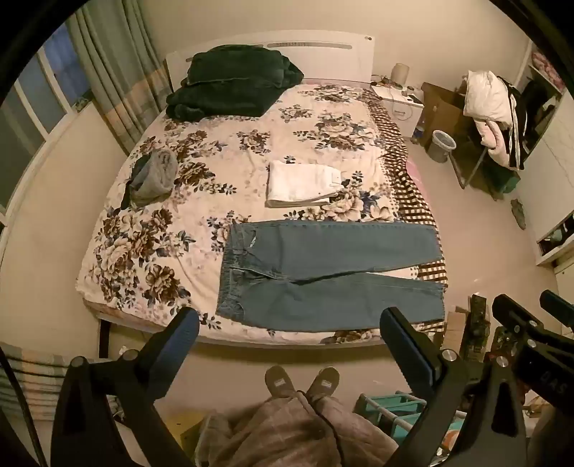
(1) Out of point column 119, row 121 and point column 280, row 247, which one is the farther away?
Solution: Point column 119, row 121.
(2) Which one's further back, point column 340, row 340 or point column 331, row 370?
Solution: Point column 331, row 370 is the farther one.
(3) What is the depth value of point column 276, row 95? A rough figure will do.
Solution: Maybe 128 cm.
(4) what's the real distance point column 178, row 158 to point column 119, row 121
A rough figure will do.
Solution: Looks like 75 cm.
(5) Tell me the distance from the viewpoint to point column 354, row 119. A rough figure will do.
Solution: About 116 cm.
